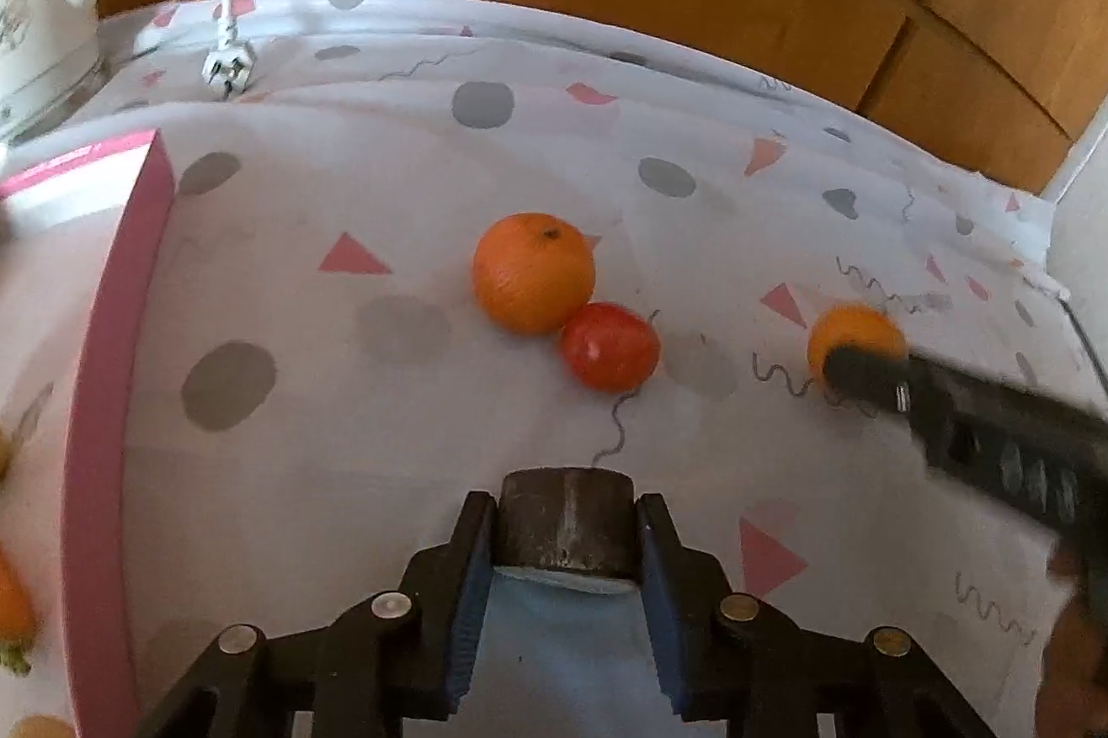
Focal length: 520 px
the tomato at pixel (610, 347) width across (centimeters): 2.9
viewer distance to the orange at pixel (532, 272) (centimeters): 14.9
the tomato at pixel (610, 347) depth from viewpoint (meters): 0.149
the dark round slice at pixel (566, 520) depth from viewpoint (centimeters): 10.2
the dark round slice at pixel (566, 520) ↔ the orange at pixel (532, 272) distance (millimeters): 76
